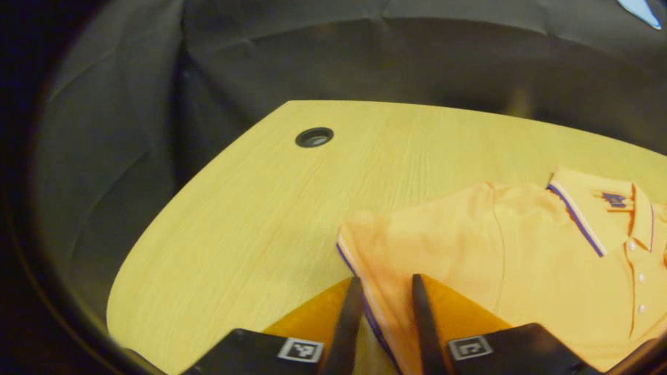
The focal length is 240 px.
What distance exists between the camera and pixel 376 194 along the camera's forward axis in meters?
0.214

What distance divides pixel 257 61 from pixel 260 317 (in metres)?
0.598

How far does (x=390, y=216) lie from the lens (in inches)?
7.48

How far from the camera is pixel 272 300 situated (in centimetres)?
14.9

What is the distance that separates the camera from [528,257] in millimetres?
126

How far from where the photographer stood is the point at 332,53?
1.356 ft

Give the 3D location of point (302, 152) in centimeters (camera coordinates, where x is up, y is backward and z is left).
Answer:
(5.0, -29.3, 4.0)

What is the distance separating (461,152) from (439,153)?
0.028 metres

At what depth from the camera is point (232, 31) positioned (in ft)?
1.477

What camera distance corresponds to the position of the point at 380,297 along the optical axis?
0.428 ft

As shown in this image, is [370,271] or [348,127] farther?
[348,127]

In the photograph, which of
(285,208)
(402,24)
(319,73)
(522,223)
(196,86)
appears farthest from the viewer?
(196,86)

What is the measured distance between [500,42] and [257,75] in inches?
21.79

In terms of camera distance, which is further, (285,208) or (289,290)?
(285,208)

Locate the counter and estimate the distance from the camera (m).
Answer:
(245,213), 0.224 m

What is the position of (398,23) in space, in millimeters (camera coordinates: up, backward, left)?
(334, -312, -96)

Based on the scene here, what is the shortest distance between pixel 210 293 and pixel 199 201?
0.133 m

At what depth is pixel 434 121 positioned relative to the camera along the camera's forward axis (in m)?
0.299
